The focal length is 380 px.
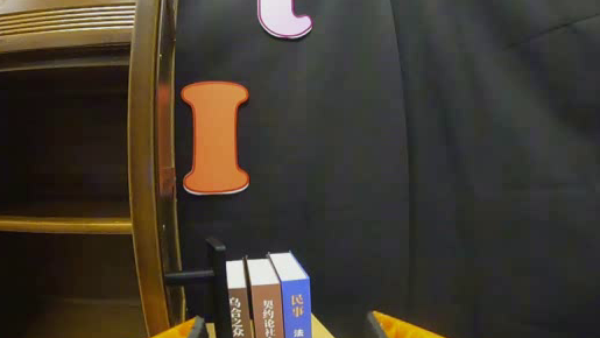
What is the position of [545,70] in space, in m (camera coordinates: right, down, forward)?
(0.589, -0.249, 0.718)

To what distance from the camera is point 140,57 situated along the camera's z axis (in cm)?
14.6

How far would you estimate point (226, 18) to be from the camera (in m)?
0.986

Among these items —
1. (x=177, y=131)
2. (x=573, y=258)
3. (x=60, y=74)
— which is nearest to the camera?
(x=60, y=74)

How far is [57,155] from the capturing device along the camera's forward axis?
0.719 metres

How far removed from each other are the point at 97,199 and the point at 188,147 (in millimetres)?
328

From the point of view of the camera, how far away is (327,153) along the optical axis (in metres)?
1.056

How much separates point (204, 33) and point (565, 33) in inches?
37.42

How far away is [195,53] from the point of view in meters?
0.958

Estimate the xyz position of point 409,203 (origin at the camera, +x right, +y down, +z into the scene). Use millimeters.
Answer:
(342, 124, 1128)

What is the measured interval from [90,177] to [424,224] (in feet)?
3.033

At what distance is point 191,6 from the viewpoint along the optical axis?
37.63 inches

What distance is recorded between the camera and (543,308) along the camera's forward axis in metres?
0.684

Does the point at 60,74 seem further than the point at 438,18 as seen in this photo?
No

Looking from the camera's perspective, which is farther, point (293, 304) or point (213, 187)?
point (213, 187)

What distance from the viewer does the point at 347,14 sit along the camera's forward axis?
1094 mm

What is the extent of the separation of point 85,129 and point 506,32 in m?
1.079

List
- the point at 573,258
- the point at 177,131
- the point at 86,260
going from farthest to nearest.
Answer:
the point at 177,131
the point at 86,260
the point at 573,258

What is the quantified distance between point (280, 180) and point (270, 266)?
486mm

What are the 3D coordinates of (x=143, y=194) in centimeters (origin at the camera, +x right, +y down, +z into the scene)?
(-6.5, 1.3, 14.6)

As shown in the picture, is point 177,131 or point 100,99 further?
point 177,131

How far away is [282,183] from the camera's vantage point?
102.4 cm

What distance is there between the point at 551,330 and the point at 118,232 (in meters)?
0.910
